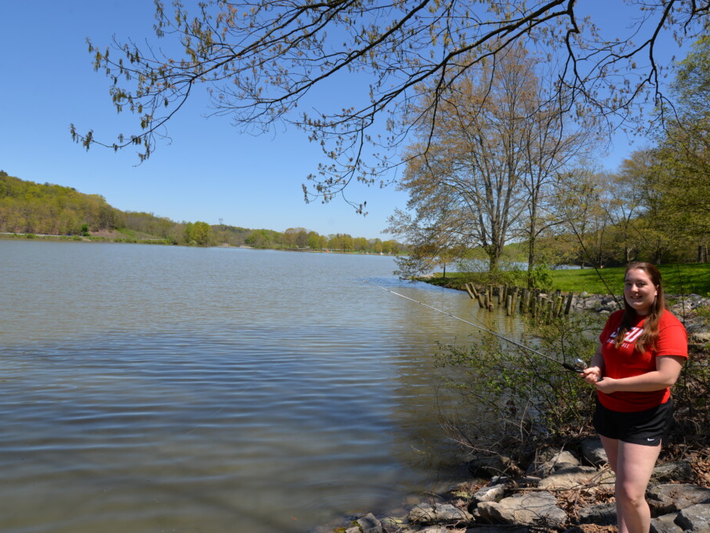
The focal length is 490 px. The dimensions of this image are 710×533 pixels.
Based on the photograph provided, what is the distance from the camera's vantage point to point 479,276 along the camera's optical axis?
2797 centimetres

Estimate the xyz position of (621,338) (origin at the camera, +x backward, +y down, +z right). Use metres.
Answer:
(-2.79, 0.42, 1.55)

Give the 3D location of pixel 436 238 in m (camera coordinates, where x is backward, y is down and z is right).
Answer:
(-28.09, -1.65, 4.74)

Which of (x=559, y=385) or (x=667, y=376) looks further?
(x=559, y=385)

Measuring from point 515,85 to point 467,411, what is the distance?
22.6m

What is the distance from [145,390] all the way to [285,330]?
20.9 ft

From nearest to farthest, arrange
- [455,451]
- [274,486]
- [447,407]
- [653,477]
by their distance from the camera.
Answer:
[653,477] < [274,486] < [455,451] < [447,407]

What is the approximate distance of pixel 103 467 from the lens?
5356mm

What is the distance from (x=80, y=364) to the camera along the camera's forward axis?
9.57m

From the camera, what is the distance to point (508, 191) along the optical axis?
27379mm

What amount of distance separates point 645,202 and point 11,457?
39911 mm

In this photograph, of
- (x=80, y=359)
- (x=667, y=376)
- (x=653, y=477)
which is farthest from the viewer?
(x=80, y=359)

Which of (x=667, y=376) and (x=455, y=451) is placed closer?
(x=667, y=376)

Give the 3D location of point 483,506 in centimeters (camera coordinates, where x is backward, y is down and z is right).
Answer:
(-392, 195, 104)

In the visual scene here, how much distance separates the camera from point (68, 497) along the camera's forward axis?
15.6 feet

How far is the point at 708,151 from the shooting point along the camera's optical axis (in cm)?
2067

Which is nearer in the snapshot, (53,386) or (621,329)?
(621,329)

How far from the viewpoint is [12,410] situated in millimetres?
6973

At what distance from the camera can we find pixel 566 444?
5397mm

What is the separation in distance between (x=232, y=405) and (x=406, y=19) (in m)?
5.85

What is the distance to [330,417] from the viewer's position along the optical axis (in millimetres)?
7119

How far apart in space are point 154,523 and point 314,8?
5218 millimetres

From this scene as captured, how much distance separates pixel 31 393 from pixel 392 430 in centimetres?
566
